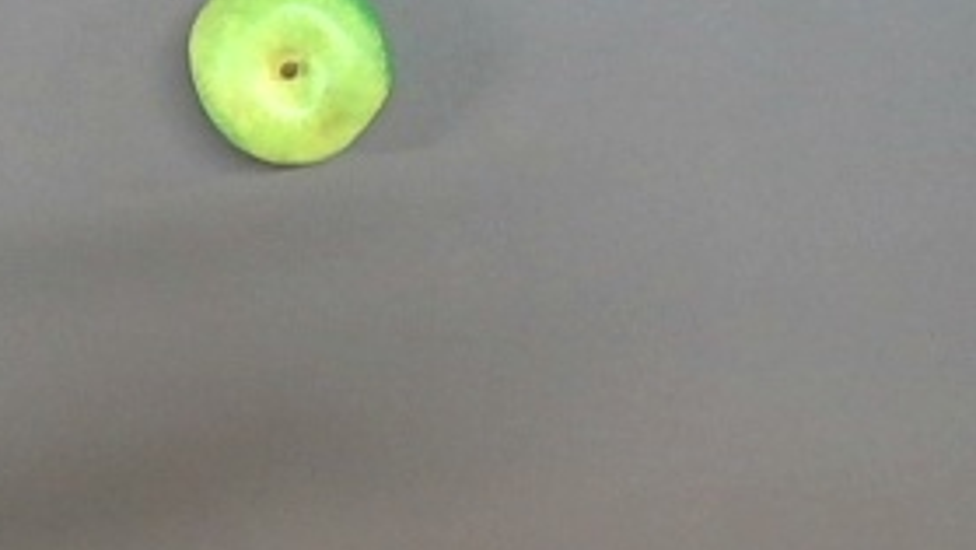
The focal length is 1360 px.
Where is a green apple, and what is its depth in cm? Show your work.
Position in the image: (285, 43)
Endpoints: (203, 104), (375, 18)
Apparent span = √((375 - 203)² + (104 - 18)²) = 192 px
True span ≈ 7.5 cm
Depth = focal length × true span / apparent span = 1360 × 7.5 / 192 = 53.1 cm
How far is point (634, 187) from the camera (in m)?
0.598
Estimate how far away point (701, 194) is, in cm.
59.8
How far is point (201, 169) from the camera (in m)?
0.600
